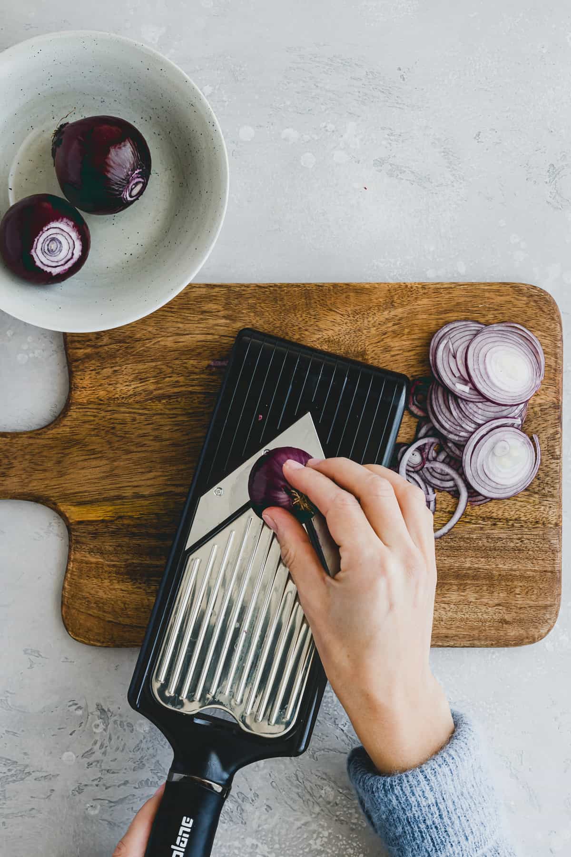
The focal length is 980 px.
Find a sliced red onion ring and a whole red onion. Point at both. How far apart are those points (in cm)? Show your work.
Sliced red onion ring: at (505, 363), depth ≈ 70.6 cm
Whole red onion: at (101, 163), depth ≈ 62.4 cm
Gap across the image ≈ 30.1 cm
Depth gap = 70.6 − 62.4 = 8.2 cm
Straight-line distance = √(gap across the image² + depth gap²) = √(30.1² + 8.2²) = 31.2 cm
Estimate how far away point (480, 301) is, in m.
0.722
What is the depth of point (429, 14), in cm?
74.6
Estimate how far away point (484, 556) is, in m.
0.720
